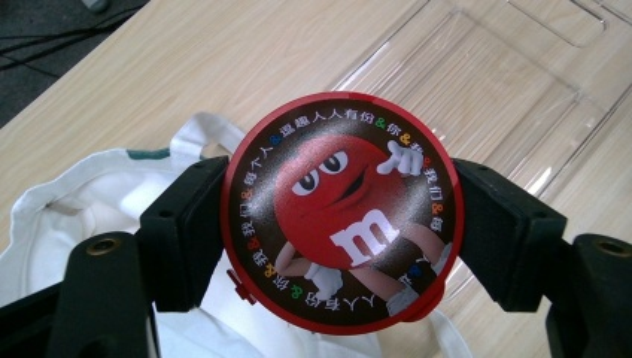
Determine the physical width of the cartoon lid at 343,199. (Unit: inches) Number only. 2.6
